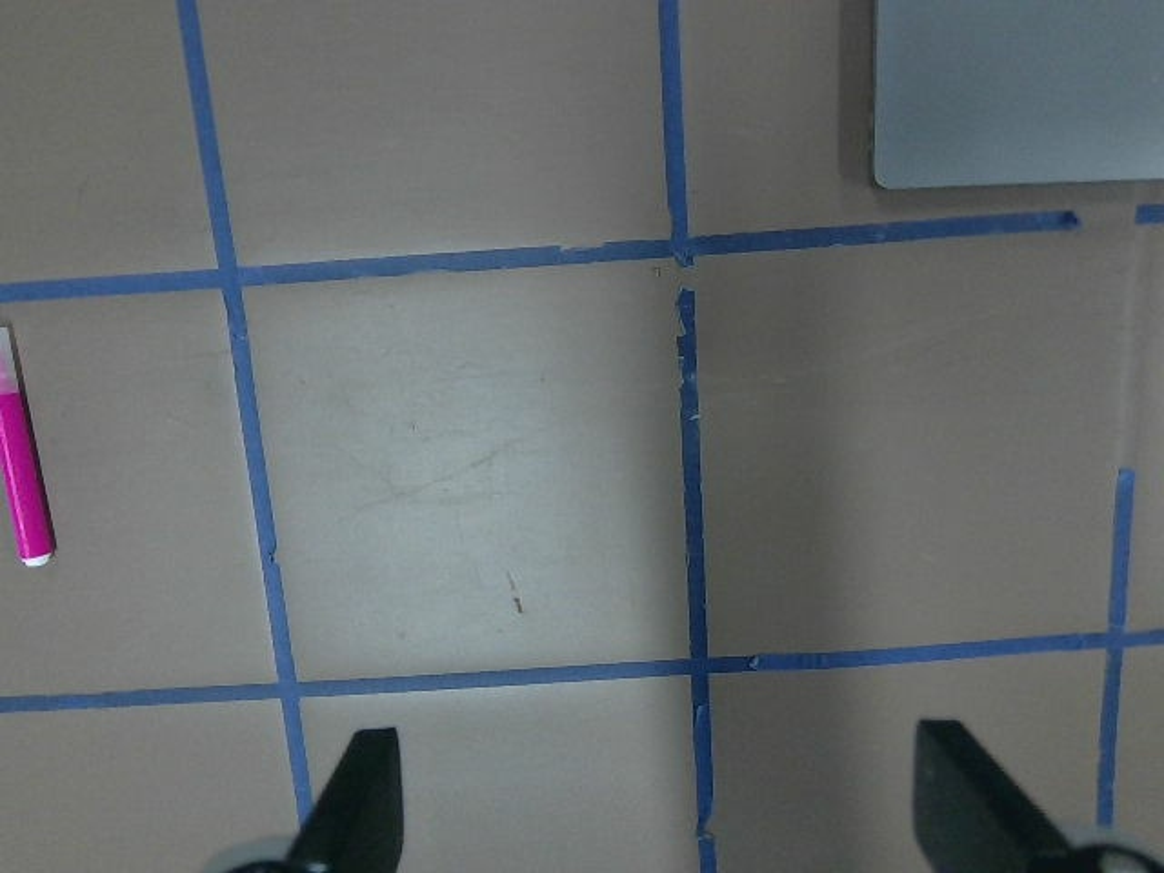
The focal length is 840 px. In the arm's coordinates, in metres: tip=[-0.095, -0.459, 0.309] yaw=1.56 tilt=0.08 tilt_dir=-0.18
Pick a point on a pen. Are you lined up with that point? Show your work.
Pen: at (20, 464)
Spot straight below the gripper: (617, 440)
Error right in the image ≈ -0.328 m
Error up in the image ≈ -0.010 m
Image right, in the arm's axes = (cos(yaw), sin(yaw)) = (cos(1.56), sin(1.56)) = (0.011, 1.000)
Image up, in the arm's axes = (-sin(yaw), cos(yaw)) = (-1.000, 0.011)
Move = error right × image right + error up × image up = -0.328 × (0.011, 1.000) + (-0.010) × (-1.000, 0.011) = (0.006, -0.328) m
Target = tip + move = (-0.095, -0.459) + (0.006, -0.328) = (-0.089, -0.787) m
Distance to move = √(0.006² + (-0.328)²) = 0.328 m
Lined up (within 0.02 m)? 0.328 ≥ 0.02, so no
